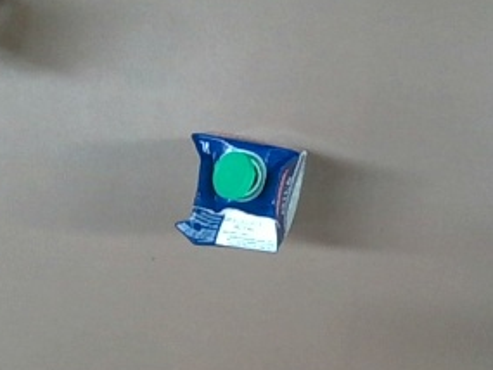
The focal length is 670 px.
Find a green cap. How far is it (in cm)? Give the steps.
Pixel: (237, 172)
Opposite edges: (214, 167), (263, 184)
Size in pixels = sqrt((263 - 214)**2 + (184 - 167)**2) = 52 px
True size ~ 3.3 cm
Distance from the camera = focal length * true size / size in pixels = 670 * 3.3 / 52 = 42.5 cm
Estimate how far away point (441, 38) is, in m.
0.600
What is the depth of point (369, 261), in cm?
62.9
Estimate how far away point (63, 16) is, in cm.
61.2
